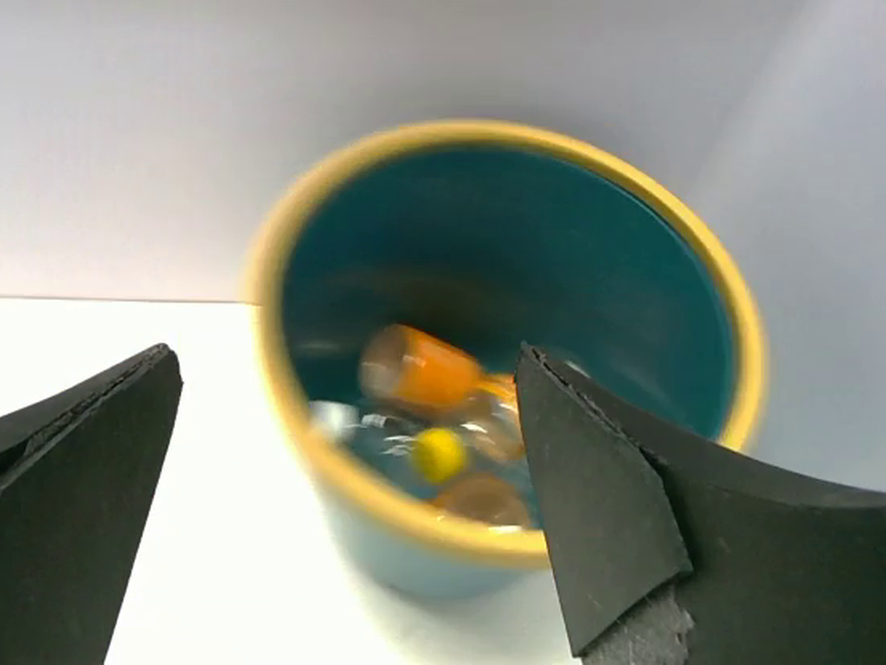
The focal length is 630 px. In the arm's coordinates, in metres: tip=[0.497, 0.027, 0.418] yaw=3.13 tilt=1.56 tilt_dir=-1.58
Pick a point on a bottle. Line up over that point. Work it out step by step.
Bottle: at (410, 369)
Spot straight below the gripper: (351, 650)
Offset right in the picture ≈ 0.038 m
Offset up in the picture ≈ 0.161 m
Picture right, in the arm's axes = (cos(yaw), sin(yaw)) = (cos(3.13), sin(3.13)) = (-1.000, 0.012)
Picture up, in the arm's axes = (-sin(yaw), cos(yaw)) = (-0.012, -1.000)
Move = offset right × picture right + offset up × picture up = 0.038 × (-1.000, 0.012) + 0.161 × (-0.012, -1.000) = (-0.040, -0.161) m
Goal = tip + move = (0.497, 0.027) + (-0.040, -0.161) = (0.457, -0.134) m
Distance to move = √((-0.040)² + (-0.161)²) = 0.166 m
Lined up before the move (within 0.02 m)? 0.166 ≥ 0.02, so no
